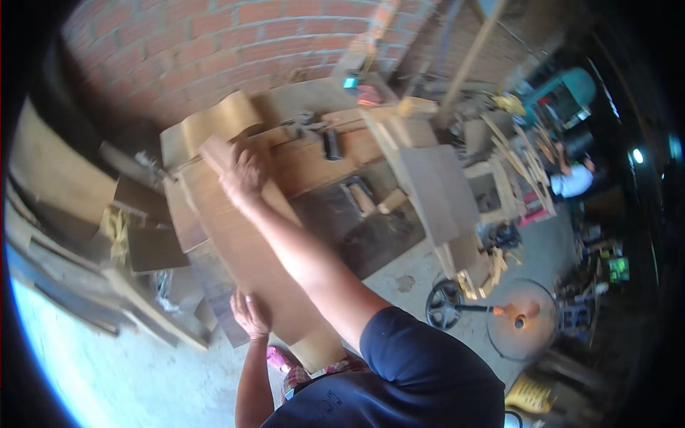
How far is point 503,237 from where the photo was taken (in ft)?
5.493

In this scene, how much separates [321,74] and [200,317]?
1484 mm

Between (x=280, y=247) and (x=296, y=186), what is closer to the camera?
(x=280, y=247)

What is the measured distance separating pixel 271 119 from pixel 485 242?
6.792ft

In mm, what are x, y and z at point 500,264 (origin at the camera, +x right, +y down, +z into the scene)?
(1434, 452, 1581)

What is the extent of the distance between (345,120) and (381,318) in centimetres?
59.1

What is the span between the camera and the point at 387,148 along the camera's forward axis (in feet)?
2.161

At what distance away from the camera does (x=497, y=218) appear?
1534 mm

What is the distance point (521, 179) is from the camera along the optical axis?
1130mm

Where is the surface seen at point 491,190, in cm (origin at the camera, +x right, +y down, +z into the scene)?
(151.6, -24.6, 185.7)

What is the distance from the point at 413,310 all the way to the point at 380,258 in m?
1.004

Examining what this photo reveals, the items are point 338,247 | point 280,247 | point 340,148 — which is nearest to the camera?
point 280,247

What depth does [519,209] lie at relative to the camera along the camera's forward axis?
3.937 feet

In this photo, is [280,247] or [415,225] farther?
[415,225]

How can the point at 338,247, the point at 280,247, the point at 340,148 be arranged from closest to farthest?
the point at 280,247
the point at 338,247
the point at 340,148

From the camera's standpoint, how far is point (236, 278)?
1.392 ft

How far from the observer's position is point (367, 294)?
27.1 centimetres

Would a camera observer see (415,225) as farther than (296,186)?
Yes

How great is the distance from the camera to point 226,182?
0.415m

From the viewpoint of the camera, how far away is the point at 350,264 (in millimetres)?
556

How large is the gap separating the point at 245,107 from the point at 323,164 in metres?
0.291

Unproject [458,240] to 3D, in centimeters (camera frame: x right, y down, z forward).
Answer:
(36.3, 7.9, 61.6)

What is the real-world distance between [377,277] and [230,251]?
109.8cm
